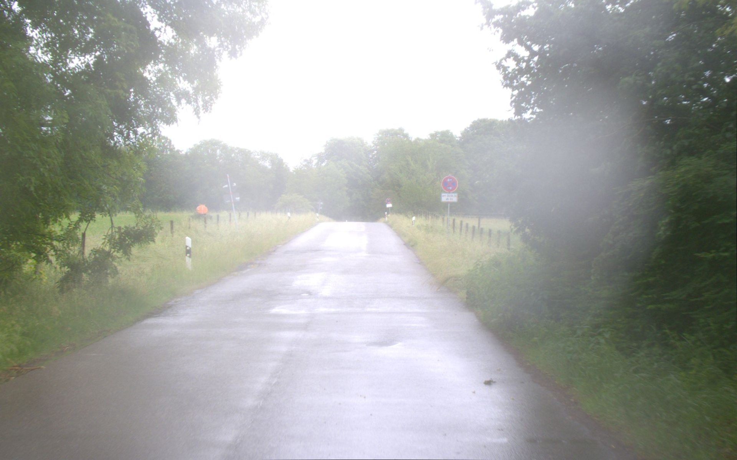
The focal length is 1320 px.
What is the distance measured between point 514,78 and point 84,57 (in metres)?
10.7

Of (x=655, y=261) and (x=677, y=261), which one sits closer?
(x=677, y=261)

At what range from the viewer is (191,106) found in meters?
20.7

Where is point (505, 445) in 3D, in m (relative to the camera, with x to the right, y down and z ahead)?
(0.93, 1.45, 8.73)

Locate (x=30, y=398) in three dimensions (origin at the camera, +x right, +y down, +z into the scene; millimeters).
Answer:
(-2801, 1441, 10989)

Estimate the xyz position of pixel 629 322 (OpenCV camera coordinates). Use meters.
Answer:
(2.44, 0.90, 12.18)

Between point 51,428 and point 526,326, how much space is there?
7442 millimetres

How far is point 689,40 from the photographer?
13.7m

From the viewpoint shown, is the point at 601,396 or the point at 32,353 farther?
the point at 32,353

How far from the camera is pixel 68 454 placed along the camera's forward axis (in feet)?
27.5

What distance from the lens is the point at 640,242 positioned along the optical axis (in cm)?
1196

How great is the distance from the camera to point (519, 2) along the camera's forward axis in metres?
13.1

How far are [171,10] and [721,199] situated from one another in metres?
9.11

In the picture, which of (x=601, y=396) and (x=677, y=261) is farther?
(x=677, y=261)

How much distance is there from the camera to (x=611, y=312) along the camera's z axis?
43.7ft

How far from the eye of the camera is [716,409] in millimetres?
9313

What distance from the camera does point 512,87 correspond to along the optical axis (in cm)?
1353

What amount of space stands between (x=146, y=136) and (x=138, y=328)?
365 centimetres

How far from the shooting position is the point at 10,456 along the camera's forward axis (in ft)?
27.0

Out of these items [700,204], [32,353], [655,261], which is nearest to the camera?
[700,204]

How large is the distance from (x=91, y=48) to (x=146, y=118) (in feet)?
6.13

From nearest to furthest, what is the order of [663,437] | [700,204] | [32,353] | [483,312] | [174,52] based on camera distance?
[663,437] → [700,204] → [32,353] → [174,52] → [483,312]

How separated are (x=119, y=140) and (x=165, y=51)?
2.10m
